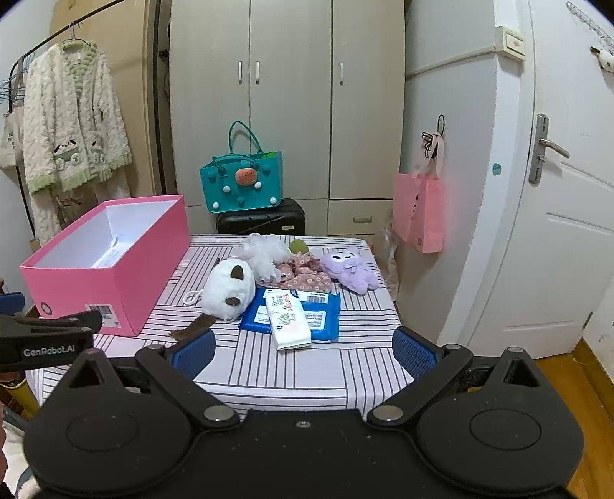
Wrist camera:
point-to-point distance the black case at (284, 219)–the teal bag at (254, 187): 6.4 inches.
width across the white packet at (291, 329): 1.7 inches.
less depth (the teal bag vs the pink patterned cloth): The pink patterned cloth.
